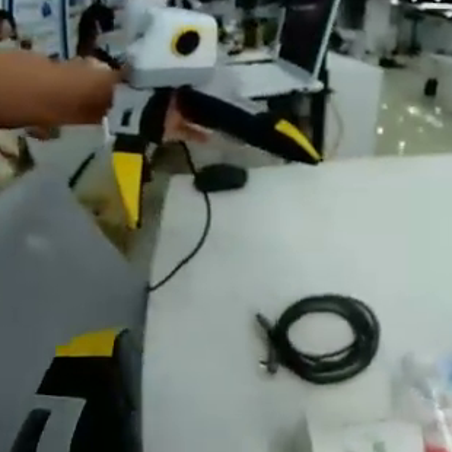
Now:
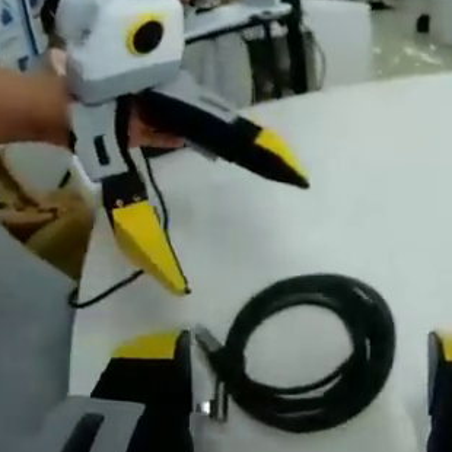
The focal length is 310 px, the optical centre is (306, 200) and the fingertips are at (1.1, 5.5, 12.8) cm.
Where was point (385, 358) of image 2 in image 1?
[372, 347]
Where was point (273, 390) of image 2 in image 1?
[305, 357]
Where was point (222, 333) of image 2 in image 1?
[274, 320]
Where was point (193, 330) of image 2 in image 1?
[256, 315]
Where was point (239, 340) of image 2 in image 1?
[285, 326]
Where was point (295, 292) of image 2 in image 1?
[319, 302]
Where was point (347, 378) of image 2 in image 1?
[350, 355]
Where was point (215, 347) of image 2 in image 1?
[271, 328]
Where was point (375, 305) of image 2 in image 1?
[370, 317]
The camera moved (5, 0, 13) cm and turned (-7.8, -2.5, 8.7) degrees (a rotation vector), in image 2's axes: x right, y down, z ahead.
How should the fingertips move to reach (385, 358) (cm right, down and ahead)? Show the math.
In image 1: (372, 347)
Lens distortion: noticeable, but triangulation still works here
With the camera's turn undone = (372, 347) rotated by (7.8, 2.5, -8.7) degrees = (400, 288)
Parallax in y = 288 - 358 = -70 px
Pixels from centre = 288 - 200 = 88 px
Depth = (focal length × move down - pixels from centre × move ahead) / parallax = (310 × 0 - 88 × 13) / (-70) = (0 - 1144) / (-70) = -1144 / (-70) = 16.3 cm
Right of the camera ≈ 4.7 cm
Down from the camera ≈ 9.5 cm
Offset = (right, down, depth) - fingertips = (4.7, 9.5, 16.3) - (1.1, 5.5, 12.8) = (3.6, 4.0, 3.5) cm
Between the fingers? no
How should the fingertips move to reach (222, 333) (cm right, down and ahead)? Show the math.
In image 1: (274, 320)
Lens distortion: noticeable, but triangulation still works here
With the camera's turn undone = (274, 320) rotated by (7.8, 2.5, -8.7) degrees = (303, 276)
Parallax in x = 303 - 222 = 81 px
Pixels from centre = 303 - 306 = -3 px
Depth = (focal length × move right - pixels from centre × move ahead) / parallax = (310 × 5 - (-3) × 13) / 81 = (1550 - (-39)) / 81 = 1589 / 81 = 19.6 cm
Right of the camera ≈ -5.8 cm
Down from the camera ≈ 9.3 cm
Offset = (right, down, depth) - fingertips = (-5.8, 9.3, 19.6) - (1.1, 5.5, 12.8) = (-6.9, 3.8, 6.8) cm
Between the fingers? no
